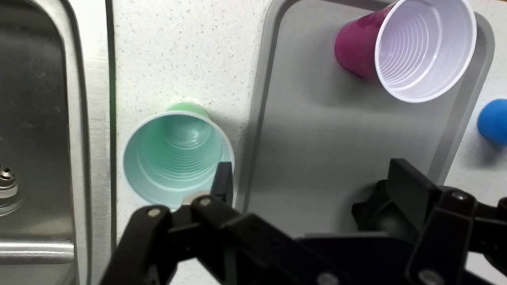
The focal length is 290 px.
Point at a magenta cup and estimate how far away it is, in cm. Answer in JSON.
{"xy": [405, 46], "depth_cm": 31.3}
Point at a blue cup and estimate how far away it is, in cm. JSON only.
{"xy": [492, 122], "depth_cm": 40.2}
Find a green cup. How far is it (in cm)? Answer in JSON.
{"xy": [178, 145], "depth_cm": 35.4}
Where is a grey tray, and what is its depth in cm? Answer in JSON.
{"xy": [331, 127], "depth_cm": 38.2}
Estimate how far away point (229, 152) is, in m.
0.247
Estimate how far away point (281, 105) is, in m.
0.359
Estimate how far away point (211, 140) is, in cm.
34.4
